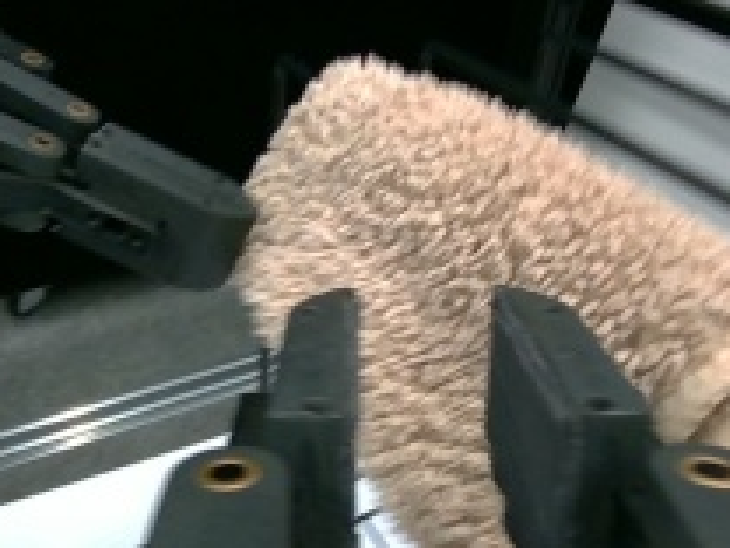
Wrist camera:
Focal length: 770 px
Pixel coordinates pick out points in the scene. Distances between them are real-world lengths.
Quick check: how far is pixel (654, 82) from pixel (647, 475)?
1.567 meters

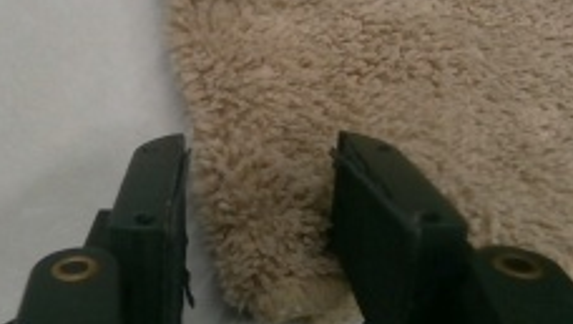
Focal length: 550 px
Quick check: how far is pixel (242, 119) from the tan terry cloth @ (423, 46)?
0.053 meters

